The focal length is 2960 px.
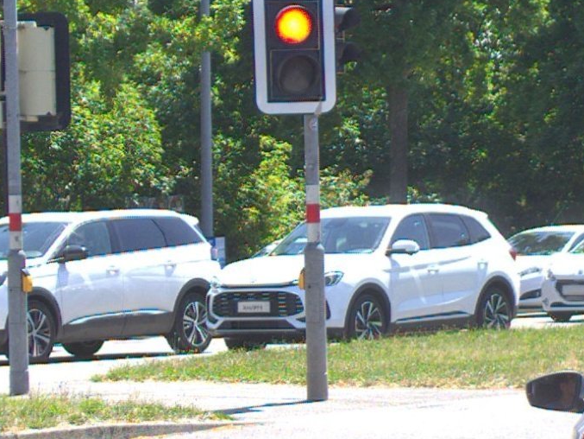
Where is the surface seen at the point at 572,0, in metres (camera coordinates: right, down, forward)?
(4.94, -3.83, 52.27)

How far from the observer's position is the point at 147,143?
5182 cm

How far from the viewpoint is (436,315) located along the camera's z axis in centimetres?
3249

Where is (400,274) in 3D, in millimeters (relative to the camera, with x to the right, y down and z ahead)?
(1175, 591, 31854)

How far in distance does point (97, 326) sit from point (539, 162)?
3288cm

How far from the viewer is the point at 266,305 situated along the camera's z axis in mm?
31647

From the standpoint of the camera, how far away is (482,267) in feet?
109

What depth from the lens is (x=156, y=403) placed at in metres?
23.4

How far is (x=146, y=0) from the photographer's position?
139 ft

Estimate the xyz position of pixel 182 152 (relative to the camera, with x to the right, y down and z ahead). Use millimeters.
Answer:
(-1965, -1185, 52957)

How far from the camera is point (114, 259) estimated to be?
32181 mm

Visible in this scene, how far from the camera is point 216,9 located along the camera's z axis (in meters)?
49.1

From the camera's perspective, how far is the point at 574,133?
187ft
